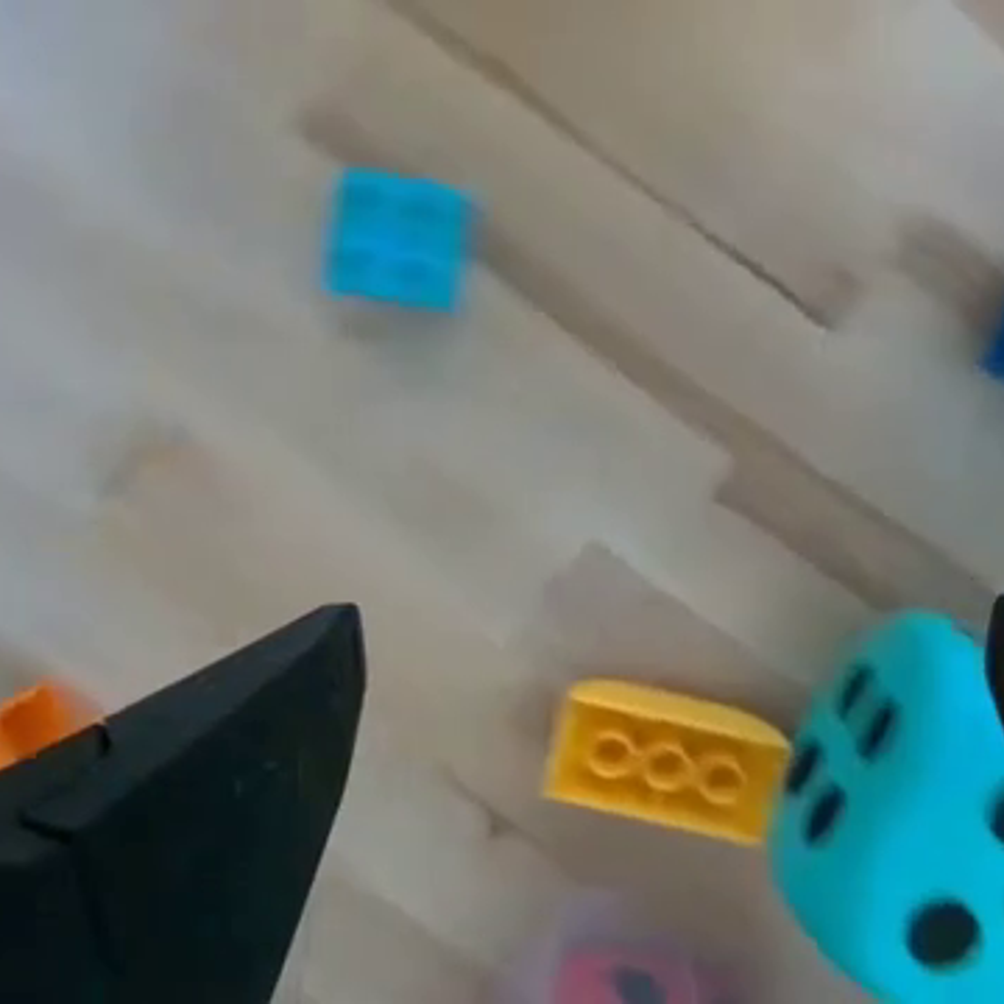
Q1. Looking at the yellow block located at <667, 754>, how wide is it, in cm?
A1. 3.7 cm.

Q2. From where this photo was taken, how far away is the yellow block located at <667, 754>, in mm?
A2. 261 mm.

